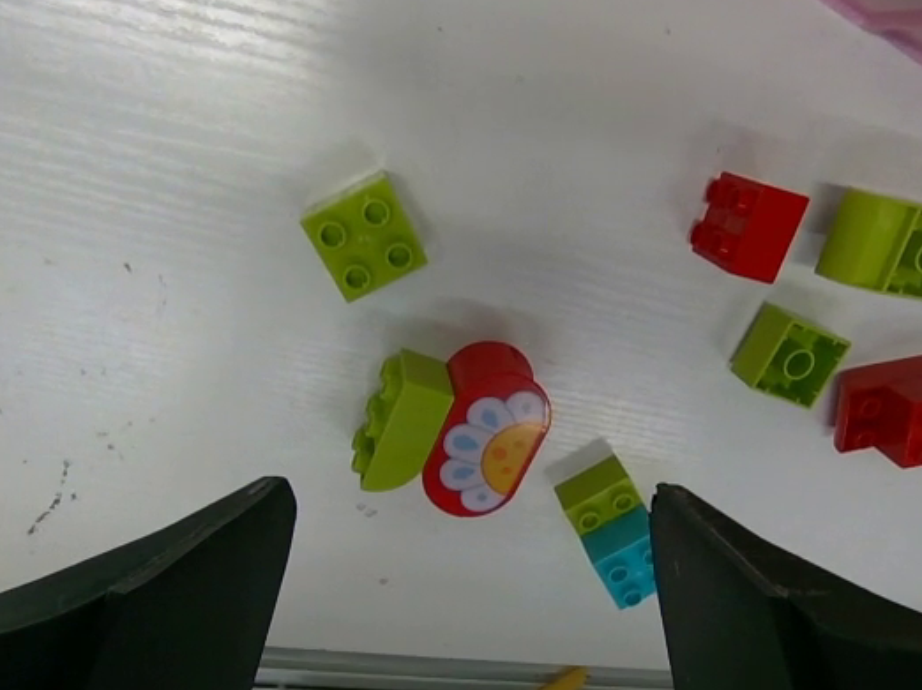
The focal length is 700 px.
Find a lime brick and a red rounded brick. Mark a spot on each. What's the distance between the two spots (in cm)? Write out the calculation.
Lime brick: pixel (400, 417), depth ≈ 24.8 cm
Red rounded brick: pixel (484, 450), depth ≈ 26.0 cm
Offset across the image ≈ 3.3 cm
Depth offset = 26.0 − 24.8 = 1.2 cm
Total distance = √(offset across the image² + depth offset²) = √(3.3² + 1.2²) = 3.5 cm
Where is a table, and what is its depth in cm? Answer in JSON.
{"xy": [138, 200], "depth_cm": 23.0}
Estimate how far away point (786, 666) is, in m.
0.076
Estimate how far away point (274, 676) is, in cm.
33.9
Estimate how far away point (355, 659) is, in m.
0.341
